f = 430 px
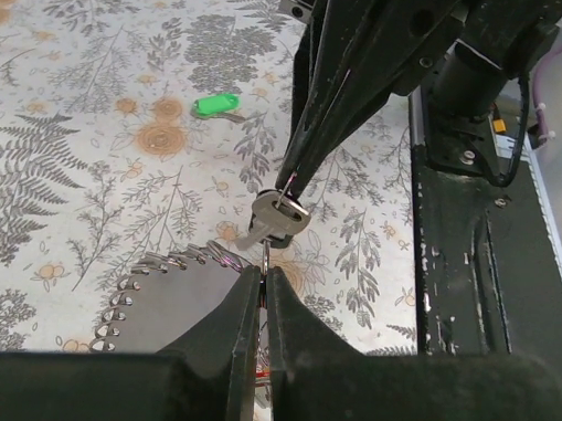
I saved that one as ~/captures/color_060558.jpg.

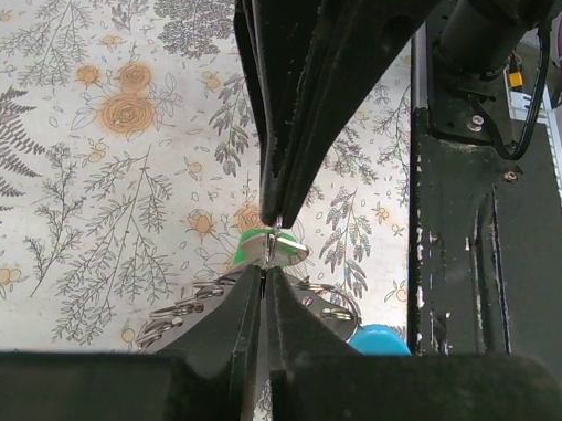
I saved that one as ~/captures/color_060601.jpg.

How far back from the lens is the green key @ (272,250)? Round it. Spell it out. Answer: fifteen centimetres
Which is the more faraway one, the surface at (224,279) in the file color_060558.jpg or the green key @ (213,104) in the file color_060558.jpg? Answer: the green key @ (213,104) in the file color_060558.jpg
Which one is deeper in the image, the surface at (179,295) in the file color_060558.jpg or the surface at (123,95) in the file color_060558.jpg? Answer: the surface at (123,95) in the file color_060558.jpg
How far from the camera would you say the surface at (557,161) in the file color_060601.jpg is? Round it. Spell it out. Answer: thirty-seven centimetres
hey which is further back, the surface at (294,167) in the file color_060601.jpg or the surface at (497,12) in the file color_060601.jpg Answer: the surface at (497,12) in the file color_060601.jpg
